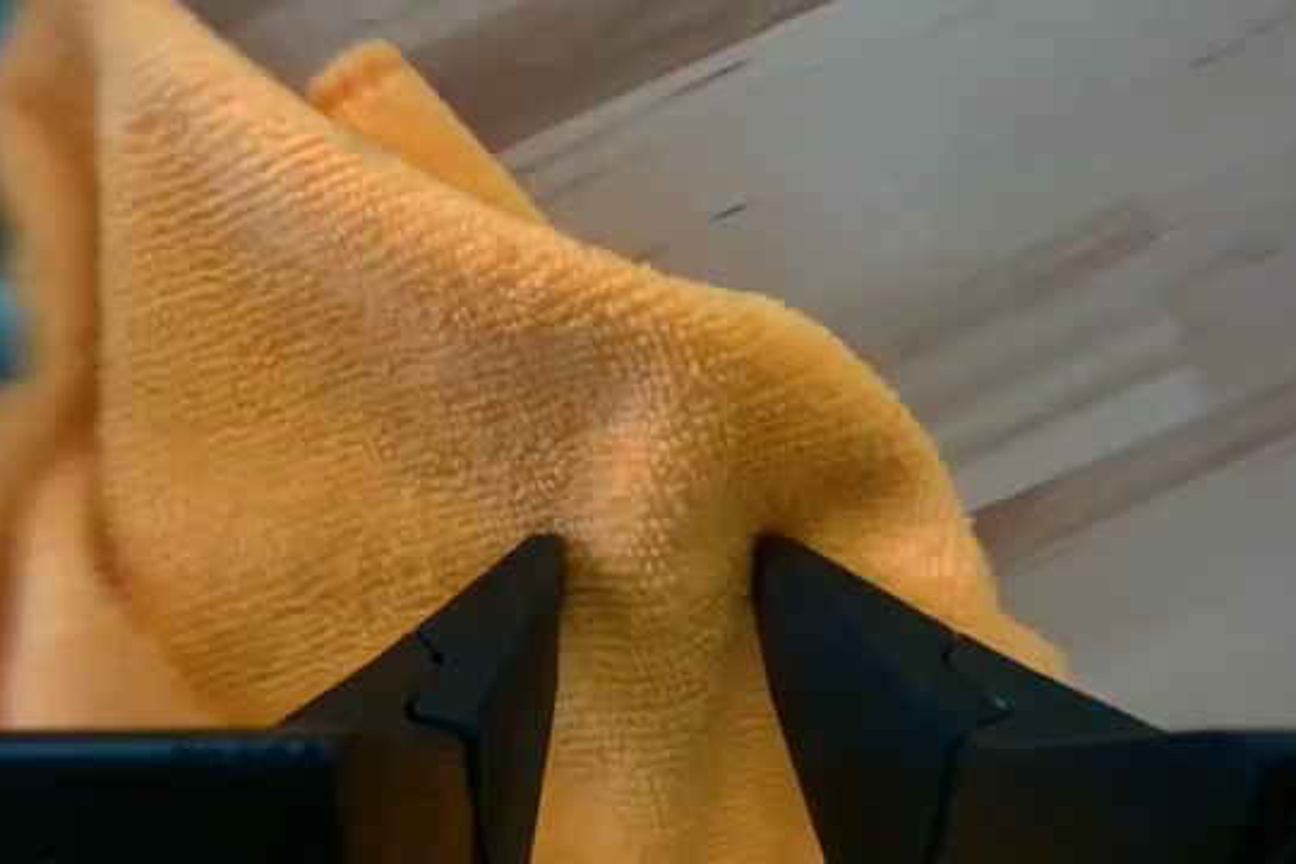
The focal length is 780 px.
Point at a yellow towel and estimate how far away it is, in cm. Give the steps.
Pixel: (356, 382)
Edges: (22, 369), (977, 547)
Size in the image = sqrt((977 - 22)^2 + (547 - 369)^2) = 971 px
Actual size ≈ 13.2 cm
Depth = focal length * actual size / size in the image = 780 * 13.2 / 971 = 10.6 cm
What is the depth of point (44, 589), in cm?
10.5
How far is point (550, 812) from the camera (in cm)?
11.7
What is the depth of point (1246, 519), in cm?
13.5
